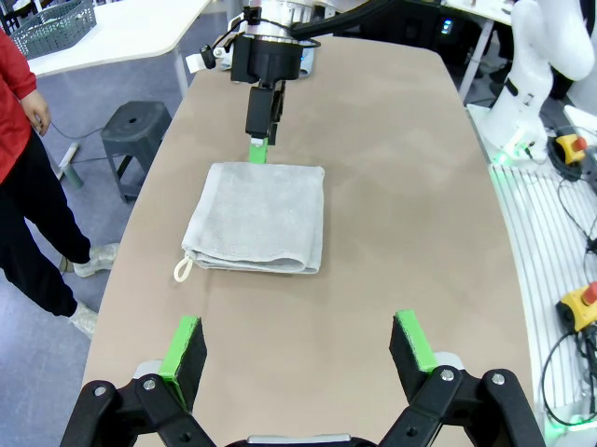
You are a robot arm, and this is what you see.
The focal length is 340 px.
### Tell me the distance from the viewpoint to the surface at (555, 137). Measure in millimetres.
Around 787mm

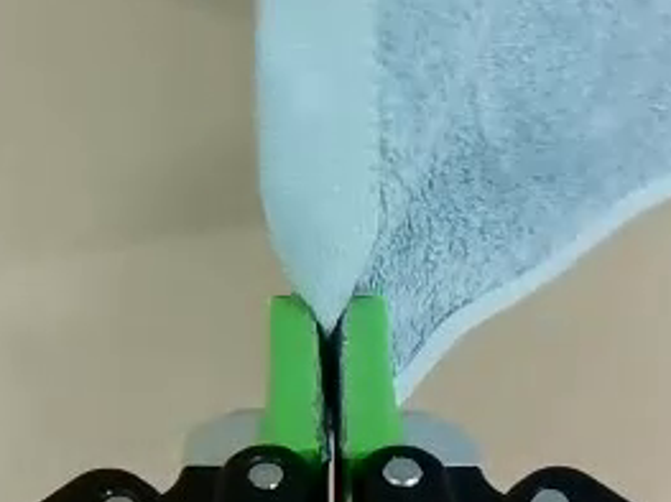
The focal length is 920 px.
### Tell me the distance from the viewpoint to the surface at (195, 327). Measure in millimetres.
Around 272mm

